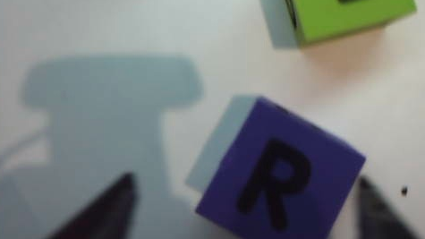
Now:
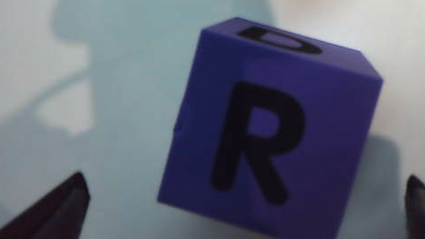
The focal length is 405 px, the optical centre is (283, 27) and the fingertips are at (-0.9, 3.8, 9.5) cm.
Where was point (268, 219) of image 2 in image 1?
out of view
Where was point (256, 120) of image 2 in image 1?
[278, 167]
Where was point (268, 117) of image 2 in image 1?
[286, 167]
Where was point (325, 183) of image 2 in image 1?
[314, 222]
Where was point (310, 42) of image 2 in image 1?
[314, 125]
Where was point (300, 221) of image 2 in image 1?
out of view
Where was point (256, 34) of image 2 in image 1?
[283, 110]
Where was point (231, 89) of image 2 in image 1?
[266, 143]
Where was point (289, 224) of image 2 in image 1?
out of view
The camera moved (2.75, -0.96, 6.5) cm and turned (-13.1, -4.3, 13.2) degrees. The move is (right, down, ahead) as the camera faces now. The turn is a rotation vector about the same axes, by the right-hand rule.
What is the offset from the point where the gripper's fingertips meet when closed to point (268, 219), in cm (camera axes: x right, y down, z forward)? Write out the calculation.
Same point in image 1: out of view, so can't triangulate
Estimated depth ≈ 11.5 cm
Right of the camera = (x - centre x) · depth / focal length = (268 - 283) · 11.5 / 405 = -0.4 cm
Down from the camera = (y - centre y) · depth / focal length = (219 - 27) · 11.5 / 405 = 5.5 cm
Offset = (right, down, depth) - fingertips = (-0.4, 5.5, 11.5) - (-0.9, 3.8, 9.5) = (0.5, 1.7, 2.0) cm
If I closed now, would that point be between the fingertips? no
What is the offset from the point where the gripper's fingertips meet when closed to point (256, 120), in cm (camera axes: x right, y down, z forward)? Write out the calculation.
Same point in image 1: (278, 167)
Lens distortion: small
Without the rotation = (278, 167) rotated by (13.1, 4.3, -13.2) degrees = (328, 65)
Shift in x = 328 - 256 = 72 px
Pixels from centre = 328 - 283 = 45 px
Depth = (focal length · move right - pixels from centre · move ahead) / shift = (405 · 2.75 - 45 · 6.5) / 72 = (1113.75 - 292.5) / 72 = 821.25 / 72 = 11.4 cm
Right of the camera = (x - centre x) · depth / focal length = (256 - 283) · 11.4 / 405 = -0.8 cm
Down from the camera = (y - centre y) · depth / focal length = (120 - 27) · 11.4 / 405 = 2.6 cm
Offset = (right, down, depth) - fingertips = (-0.8, 2.6, 11.4) - (-0.9, 3.8, 9.5) = (0.1, -1.2, 1.9) cm
If I closed now, would that point be between the fingertips? no
